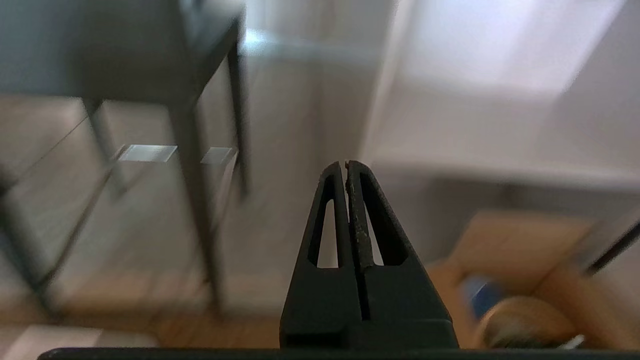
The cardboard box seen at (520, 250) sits 65.6 centimetres from the camera.
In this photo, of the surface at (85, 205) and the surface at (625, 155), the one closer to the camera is the surface at (625, 155).
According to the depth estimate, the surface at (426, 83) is 76.2 centimetres from the camera.
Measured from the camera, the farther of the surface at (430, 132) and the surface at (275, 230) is the surface at (275, 230).
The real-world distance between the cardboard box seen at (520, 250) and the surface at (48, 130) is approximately 159.2 centimetres.
